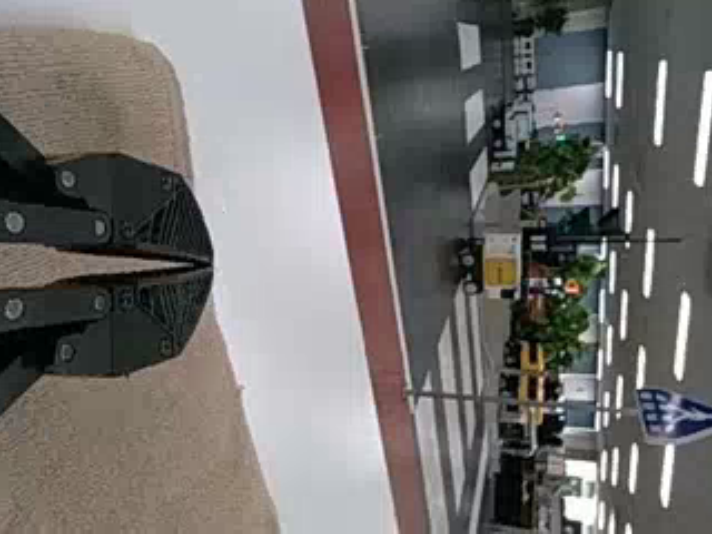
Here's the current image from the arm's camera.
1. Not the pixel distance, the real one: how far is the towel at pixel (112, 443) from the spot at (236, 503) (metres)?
Roughly 0.124 m.
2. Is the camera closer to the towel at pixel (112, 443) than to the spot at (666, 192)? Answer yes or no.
Yes.
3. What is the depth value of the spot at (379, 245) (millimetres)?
Roughly 3275 mm.
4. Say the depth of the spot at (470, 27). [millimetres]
Roughly 6806 mm.
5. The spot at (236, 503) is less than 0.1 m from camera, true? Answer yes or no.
No.
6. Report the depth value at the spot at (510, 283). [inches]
Roughly 217.2 in.
